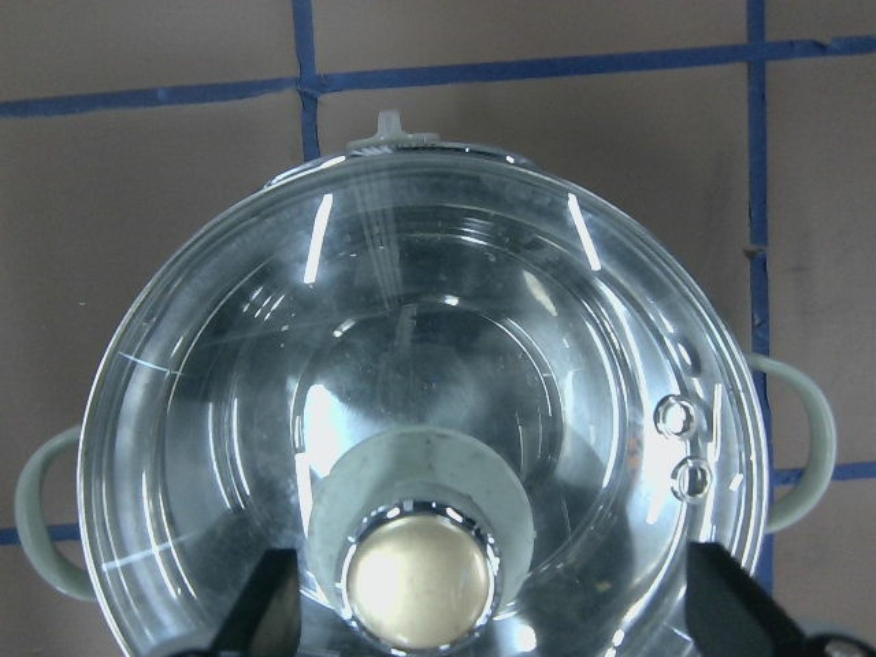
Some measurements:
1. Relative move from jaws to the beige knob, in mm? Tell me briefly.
About 18 mm to the left, 9 mm down and 4 mm forward.
